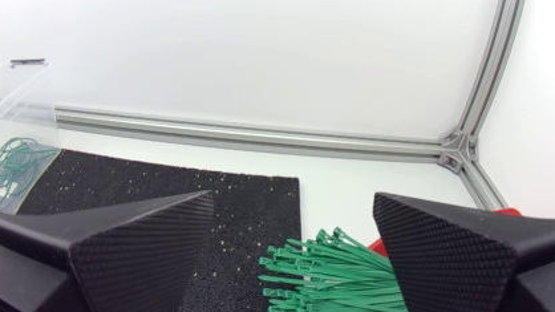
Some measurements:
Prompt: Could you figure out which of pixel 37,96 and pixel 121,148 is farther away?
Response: Pixel 121,148

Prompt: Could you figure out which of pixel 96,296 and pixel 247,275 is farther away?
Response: Pixel 247,275

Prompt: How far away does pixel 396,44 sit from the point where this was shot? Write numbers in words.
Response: Four hundred eighty-eight millimetres

